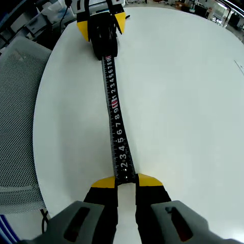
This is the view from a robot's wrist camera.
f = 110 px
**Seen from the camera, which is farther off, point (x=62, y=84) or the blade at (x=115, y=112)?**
point (x=62, y=84)

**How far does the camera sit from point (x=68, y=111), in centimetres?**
16.0

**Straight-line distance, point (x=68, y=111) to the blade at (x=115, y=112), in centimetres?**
8.2

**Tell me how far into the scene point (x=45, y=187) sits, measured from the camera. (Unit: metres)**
0.131

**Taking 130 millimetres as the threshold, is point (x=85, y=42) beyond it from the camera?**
Yes

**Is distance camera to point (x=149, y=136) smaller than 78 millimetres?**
No

